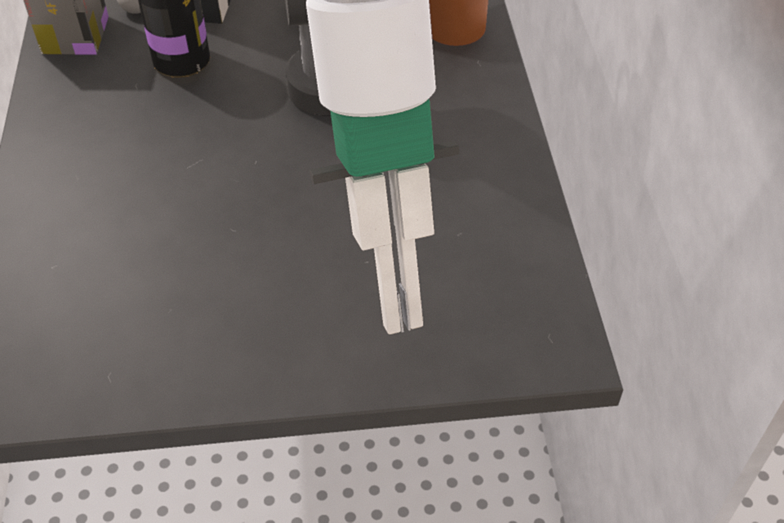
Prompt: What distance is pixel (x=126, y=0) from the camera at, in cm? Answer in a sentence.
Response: The picture puts pixel (x=126, y=0) at a depth of 116.0 centimeters.

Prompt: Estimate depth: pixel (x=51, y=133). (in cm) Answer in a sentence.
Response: The z-distance from the camera to pixel (x=51, y=133) is 105.2 centimeters.

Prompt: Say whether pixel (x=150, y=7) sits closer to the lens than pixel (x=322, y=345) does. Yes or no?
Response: No

